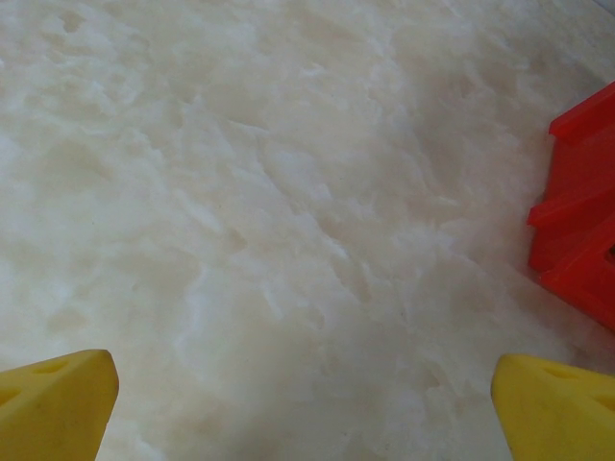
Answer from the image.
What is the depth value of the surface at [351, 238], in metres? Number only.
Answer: 0.207
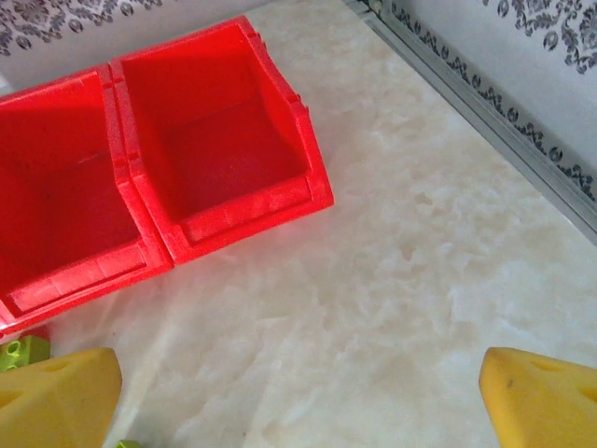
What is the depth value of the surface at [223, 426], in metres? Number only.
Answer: 0.221
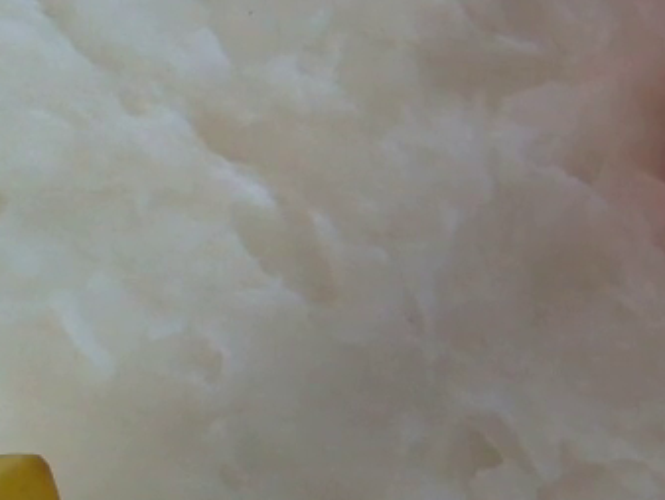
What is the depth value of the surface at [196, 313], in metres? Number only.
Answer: 0.171
